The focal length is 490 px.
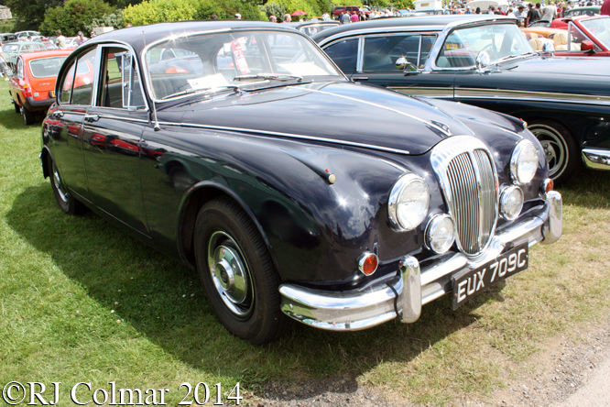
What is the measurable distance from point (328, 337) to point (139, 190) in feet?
5.01

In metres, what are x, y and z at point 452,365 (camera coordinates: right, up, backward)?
(0.77, -0.84, -2.55)

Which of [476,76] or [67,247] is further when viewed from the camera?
[476,76]

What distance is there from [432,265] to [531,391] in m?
0.77

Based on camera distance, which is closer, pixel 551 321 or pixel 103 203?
pixel 551 321

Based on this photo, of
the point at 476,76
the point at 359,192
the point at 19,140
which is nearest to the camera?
the point at 359,192

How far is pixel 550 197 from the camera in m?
2.91

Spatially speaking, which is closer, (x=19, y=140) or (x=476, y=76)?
(x=476, y=76)

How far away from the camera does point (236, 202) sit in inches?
98.2

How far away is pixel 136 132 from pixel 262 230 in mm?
1385

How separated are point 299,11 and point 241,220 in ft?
114

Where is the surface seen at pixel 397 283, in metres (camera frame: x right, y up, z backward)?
(0.42, -0.36, -2.21)

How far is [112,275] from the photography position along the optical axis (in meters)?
3.71

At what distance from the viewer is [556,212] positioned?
2.90 metres

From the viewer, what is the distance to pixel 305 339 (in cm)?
282

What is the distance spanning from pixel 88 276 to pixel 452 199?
278cm

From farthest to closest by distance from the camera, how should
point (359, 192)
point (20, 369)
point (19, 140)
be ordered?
point (19, 140) > point (20, 369) > point (359, 192)

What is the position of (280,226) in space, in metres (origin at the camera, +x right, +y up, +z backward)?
(-0.11, -0.11, -2.23)

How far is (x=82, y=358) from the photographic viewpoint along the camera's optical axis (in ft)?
9.11

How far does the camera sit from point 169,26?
11.5ft

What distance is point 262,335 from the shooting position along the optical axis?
2.60 metres

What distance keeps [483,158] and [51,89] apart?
10234 mm

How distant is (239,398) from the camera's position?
2412 millimetres
